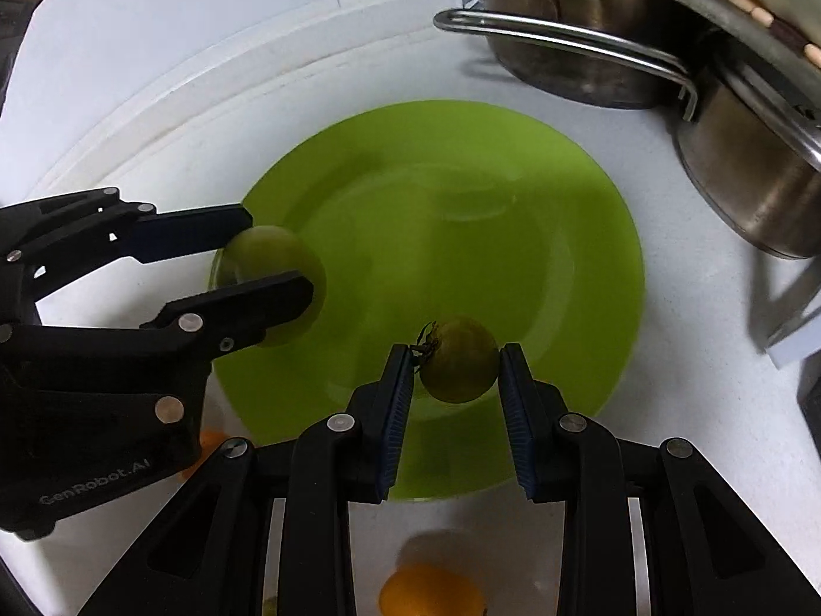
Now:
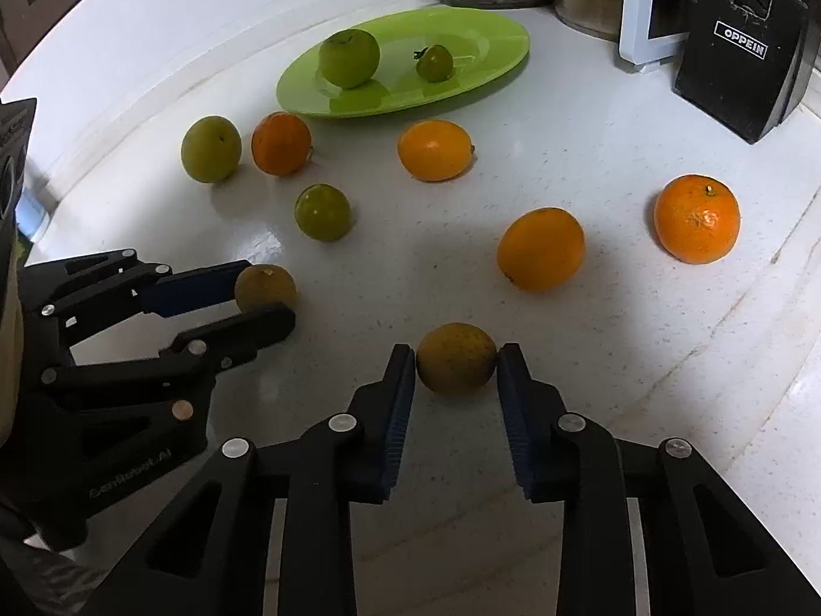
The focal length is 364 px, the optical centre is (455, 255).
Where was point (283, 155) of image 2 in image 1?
hidden
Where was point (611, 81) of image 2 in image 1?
[729, 385]
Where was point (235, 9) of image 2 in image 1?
[203, 33]
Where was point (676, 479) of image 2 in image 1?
on the gripper
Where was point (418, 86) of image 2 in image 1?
hidden
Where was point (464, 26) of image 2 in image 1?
[531, 171]
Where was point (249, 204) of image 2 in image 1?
hidden
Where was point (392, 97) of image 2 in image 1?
hidden
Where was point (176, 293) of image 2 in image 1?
moved
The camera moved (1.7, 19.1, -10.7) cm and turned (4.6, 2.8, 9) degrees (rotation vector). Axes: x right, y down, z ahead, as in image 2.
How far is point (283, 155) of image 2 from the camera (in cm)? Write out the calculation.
In image 1: hidden, so can't triangulate
Estimated depth ≈ 19.7 cm
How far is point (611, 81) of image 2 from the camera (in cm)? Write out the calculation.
In image 1: (729, 385)
Lens distortion: too large to triangulate
Estimated depth ≈ 24.3 cm
